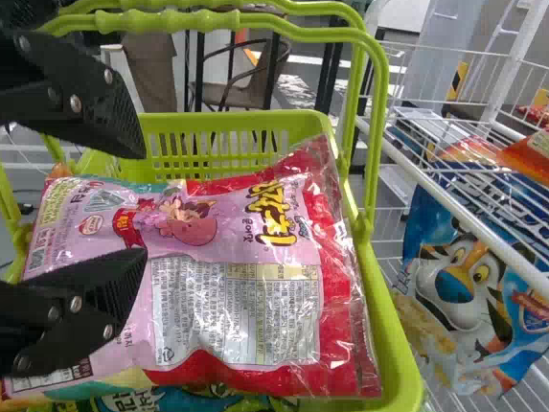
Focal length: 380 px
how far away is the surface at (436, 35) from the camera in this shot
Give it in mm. approx. 2240 millimeters
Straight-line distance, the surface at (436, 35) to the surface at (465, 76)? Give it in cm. approx. 36.0 centimeters
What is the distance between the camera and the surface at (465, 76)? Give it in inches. approx. 81.4 inches
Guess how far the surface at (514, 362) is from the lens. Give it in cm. approx. 44.2 centimeters
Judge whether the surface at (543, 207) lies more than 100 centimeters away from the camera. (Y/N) N
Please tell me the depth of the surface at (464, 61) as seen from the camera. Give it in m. approx. 2.153 meters
